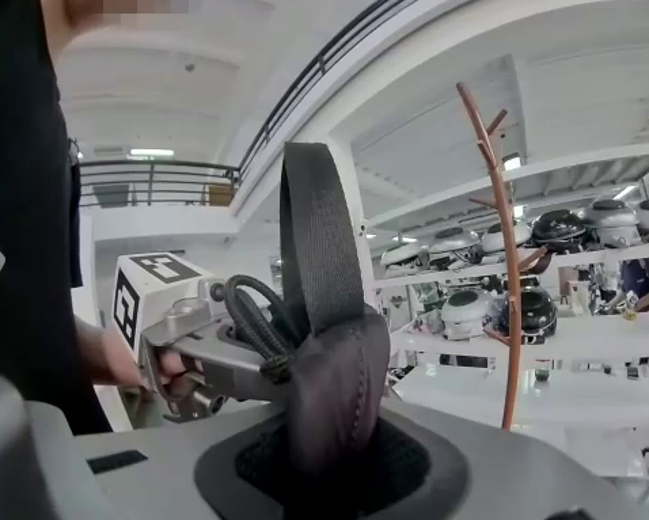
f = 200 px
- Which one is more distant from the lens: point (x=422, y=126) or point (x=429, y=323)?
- Point (x=422, y=126) is the farther one.
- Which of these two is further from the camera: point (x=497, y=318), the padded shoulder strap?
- That would be point (x=497, y=318).
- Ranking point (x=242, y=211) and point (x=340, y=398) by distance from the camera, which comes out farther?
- Looks like point (x=242, y=211).
